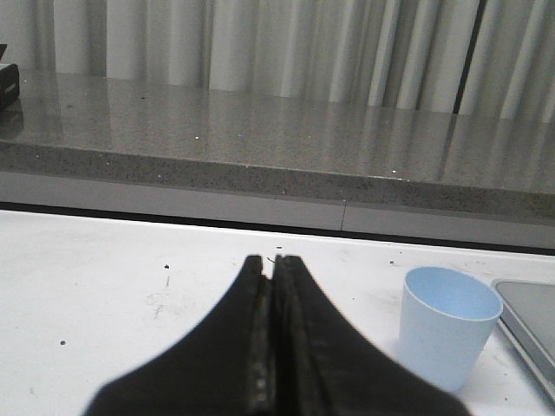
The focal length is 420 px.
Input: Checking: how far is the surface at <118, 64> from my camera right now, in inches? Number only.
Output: 42.2
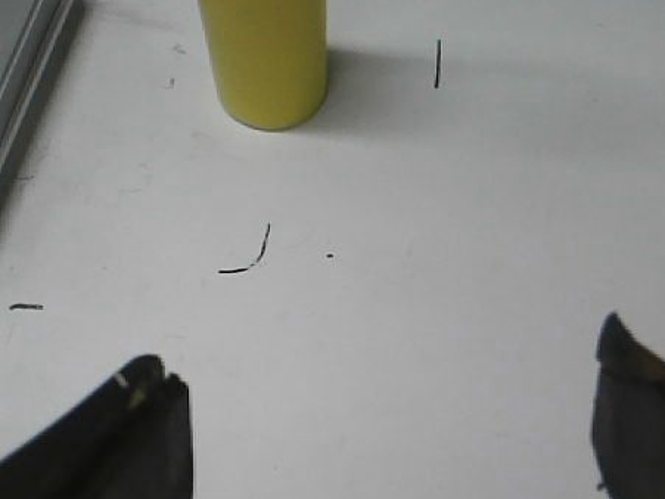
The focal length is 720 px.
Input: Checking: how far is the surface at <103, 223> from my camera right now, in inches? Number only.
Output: 15.0
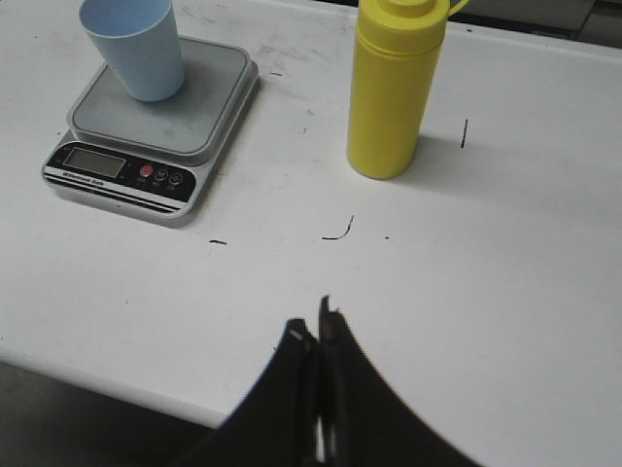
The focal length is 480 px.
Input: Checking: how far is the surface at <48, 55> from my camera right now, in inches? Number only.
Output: 21.5
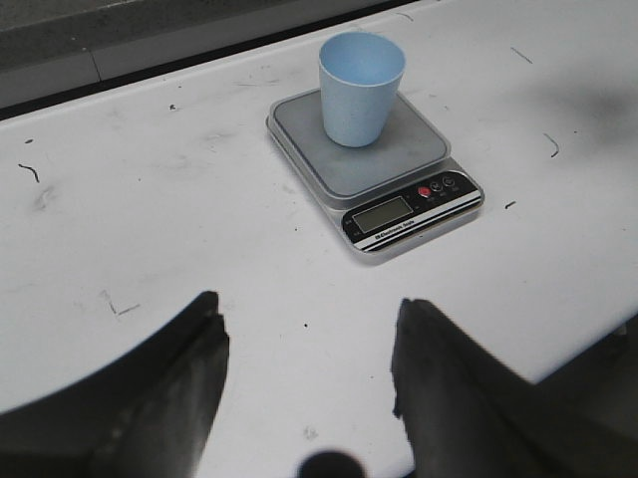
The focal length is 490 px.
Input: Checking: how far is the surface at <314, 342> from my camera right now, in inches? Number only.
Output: 15.2
